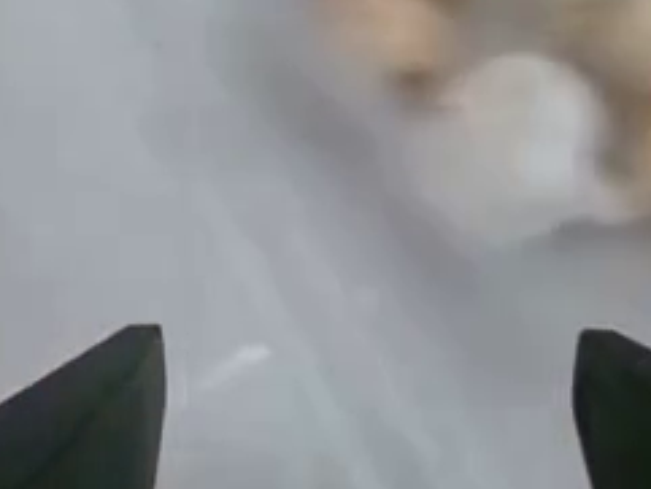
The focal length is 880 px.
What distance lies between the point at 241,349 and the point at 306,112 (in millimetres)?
81

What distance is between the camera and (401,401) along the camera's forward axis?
26.7 cm

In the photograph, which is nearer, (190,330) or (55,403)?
(55,403)

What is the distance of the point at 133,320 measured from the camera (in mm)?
265

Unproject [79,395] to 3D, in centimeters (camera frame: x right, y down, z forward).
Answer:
(-2.3, 1.4, 8.3)

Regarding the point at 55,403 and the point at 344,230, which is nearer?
the point at 55,403

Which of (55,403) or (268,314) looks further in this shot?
(268,314)

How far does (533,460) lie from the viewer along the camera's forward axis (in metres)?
0.267

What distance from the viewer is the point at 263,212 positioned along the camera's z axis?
0.278m

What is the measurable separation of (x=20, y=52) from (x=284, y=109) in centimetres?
8.9

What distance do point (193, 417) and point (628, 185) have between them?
14.6cm

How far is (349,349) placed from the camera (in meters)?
0.270

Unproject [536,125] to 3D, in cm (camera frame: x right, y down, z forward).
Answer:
(5.6, -3.2, 23.7)

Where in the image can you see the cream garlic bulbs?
(563, 85)

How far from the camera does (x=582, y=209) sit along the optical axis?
0.264m

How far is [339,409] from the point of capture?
0.868 ft

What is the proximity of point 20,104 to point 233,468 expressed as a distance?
0.436 feet

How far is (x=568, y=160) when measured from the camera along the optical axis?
24.4 centimetres
